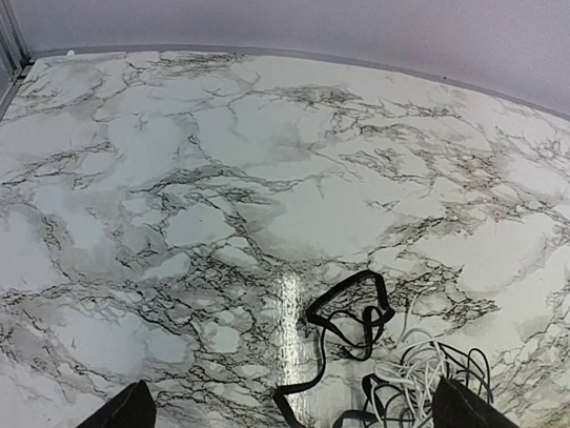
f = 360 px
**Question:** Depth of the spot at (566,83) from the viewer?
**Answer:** It's about 17.8 inches away.

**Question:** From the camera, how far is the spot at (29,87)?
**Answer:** Close to 13.8 inches.

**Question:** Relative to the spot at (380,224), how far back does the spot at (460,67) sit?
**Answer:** My estimate is 5.5 inches.

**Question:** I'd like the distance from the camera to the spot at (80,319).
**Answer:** It's roughly 9.5 inches from the lens.

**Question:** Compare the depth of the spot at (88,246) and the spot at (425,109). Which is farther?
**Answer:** That would be the spot at (425,109).

